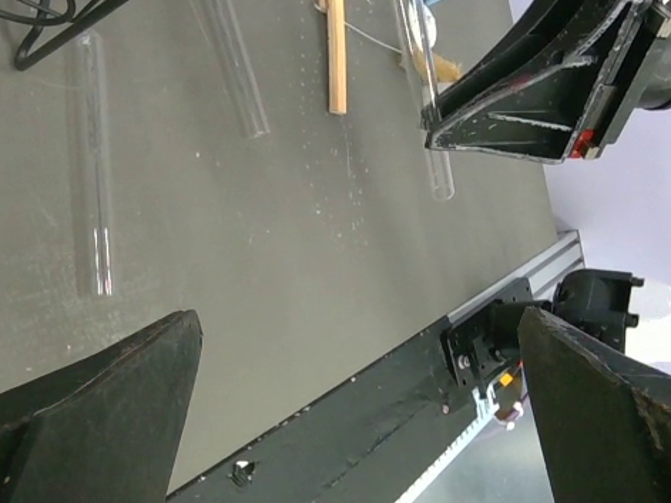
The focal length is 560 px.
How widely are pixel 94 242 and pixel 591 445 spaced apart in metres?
0.28

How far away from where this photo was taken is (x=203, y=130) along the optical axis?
0.37 m

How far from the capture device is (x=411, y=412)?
0.49 meters

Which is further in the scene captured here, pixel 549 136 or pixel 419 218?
pixel 419 218

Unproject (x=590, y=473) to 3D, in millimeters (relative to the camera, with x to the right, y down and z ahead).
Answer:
(48, 41, 101)

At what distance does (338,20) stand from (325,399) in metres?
0.30

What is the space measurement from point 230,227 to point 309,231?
7.5 centimetres

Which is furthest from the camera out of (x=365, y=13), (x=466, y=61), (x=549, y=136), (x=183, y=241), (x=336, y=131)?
(x=466, y=61)

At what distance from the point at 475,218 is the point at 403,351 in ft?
0.65

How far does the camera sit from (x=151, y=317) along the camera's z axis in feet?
1.08

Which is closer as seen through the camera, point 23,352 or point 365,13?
point 23,352

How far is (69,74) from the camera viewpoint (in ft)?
1.01

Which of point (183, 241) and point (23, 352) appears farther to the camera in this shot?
point (183, 241)

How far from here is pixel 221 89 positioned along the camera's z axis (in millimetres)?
383

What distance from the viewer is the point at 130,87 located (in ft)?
1.10

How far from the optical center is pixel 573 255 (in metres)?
0.81

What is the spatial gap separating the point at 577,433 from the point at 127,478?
0.286ft

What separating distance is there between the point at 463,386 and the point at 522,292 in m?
0.17

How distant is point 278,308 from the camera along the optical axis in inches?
15.77

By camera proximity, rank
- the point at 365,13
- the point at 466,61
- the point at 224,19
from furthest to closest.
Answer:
the point at 466,61 → the point at 365,13 → the point at 224,19

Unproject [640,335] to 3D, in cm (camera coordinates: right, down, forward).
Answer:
(26.7, 7.4, 47.6)

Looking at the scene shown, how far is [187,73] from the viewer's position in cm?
36.5

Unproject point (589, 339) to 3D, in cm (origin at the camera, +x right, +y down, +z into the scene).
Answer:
(5.4, 1.9, 11.7)
